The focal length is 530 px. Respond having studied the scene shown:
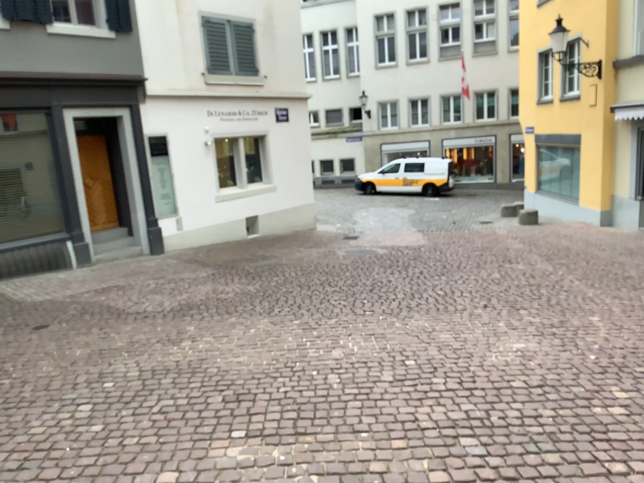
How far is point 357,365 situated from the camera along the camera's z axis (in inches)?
166

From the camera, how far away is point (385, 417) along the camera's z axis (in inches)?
129

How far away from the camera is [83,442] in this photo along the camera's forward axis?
3074mm

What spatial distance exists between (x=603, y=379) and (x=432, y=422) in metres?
1.45

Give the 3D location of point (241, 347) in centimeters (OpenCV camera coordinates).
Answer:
(-69, 96, 486)

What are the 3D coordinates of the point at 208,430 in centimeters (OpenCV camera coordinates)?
(-64, 113, 318)

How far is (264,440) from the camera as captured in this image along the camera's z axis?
9.92 feet

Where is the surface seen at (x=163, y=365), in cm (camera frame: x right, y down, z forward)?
(-127, 103, 443)

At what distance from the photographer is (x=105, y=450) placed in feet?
9.78

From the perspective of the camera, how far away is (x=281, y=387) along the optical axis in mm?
3805

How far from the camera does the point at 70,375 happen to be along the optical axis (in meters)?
4.28

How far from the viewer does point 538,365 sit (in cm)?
409

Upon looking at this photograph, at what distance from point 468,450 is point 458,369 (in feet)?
4.01

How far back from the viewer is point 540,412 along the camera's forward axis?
3.28 m
